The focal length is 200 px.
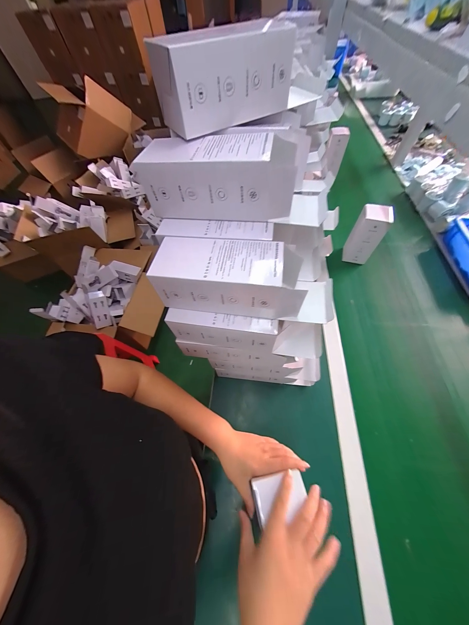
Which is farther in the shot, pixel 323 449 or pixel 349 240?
pixel 349 240

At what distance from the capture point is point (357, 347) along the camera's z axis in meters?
0.561

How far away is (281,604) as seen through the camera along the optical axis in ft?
0.677

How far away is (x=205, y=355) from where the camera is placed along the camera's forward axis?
38.6 centimetres

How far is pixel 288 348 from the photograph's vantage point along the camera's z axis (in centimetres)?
33.3

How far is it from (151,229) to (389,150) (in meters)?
1.485

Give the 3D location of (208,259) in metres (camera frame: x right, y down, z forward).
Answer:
(-0.032, -0.065, 0.251)

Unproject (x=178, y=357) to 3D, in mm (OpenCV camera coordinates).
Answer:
(-361, 289, 1290)

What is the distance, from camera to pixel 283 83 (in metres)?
0.266

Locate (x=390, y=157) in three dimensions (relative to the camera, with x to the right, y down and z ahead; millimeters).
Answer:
(846, -841, 1091)

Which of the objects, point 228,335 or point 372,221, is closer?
point 228,335

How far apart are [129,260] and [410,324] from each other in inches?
56.11

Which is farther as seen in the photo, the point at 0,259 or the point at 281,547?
the point at 0,259

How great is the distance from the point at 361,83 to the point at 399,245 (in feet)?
6.251

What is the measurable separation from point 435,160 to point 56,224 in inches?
84.99

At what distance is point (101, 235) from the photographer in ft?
4.452

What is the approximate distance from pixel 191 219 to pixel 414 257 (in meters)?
0.854

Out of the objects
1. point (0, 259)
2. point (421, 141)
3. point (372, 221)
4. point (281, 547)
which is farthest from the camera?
point (0, 259)

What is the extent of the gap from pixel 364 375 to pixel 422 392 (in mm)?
110

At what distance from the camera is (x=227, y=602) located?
0.362m

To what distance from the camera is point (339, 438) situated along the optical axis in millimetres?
455

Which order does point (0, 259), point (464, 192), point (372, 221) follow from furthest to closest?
point (0, 259), point (464, 192), point (372, 221)

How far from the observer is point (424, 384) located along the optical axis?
0.451 m
